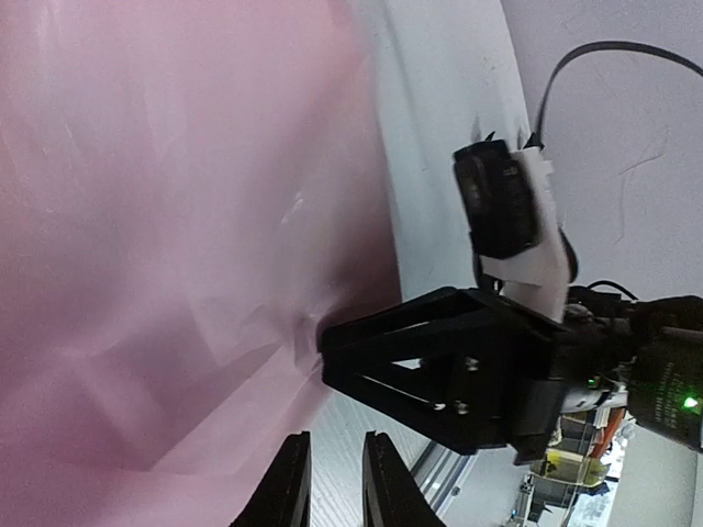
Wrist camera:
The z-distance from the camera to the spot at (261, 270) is 162 mm.
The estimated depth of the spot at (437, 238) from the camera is 281 mm.
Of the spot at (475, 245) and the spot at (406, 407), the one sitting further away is the spot at (475, 245).
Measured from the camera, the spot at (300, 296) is 180 mm away.
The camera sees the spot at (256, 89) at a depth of 153 mm.
